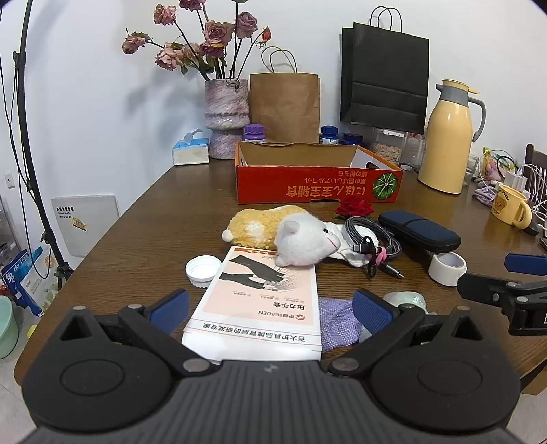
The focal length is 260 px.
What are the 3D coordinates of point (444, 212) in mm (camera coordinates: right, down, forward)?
(378, -34, 469)

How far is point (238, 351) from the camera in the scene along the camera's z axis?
0.151m

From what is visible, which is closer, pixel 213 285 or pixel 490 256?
pixel 213 285

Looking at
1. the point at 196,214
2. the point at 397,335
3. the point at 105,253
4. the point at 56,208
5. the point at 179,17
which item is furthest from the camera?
the point at 56,208

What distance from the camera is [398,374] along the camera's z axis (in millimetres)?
50

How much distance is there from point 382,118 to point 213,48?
1.670ft

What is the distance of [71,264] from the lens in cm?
107.4

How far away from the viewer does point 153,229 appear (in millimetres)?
376

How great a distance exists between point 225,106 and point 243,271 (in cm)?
55.5

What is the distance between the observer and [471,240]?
0.371 meters

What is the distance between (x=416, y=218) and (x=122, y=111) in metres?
0.946

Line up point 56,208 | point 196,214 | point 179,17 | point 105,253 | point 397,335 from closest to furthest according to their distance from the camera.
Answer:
point 397,335
point 105,253
point 196,214
point 179,17
point 56,208

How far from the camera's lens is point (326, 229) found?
0.255 metres

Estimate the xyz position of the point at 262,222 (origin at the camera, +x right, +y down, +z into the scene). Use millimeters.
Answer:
(-11, -6, 293)

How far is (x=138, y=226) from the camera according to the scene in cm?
38.3

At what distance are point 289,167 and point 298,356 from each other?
1.099 ft

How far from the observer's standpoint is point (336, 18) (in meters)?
0.596

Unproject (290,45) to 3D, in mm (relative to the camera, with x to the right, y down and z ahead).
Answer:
(57, -574, 654)

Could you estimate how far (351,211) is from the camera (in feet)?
1.305

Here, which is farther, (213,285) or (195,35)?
(195,35)

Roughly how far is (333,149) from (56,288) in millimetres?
1449

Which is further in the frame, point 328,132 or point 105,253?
point 328,132

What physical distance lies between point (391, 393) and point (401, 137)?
0.819 meters
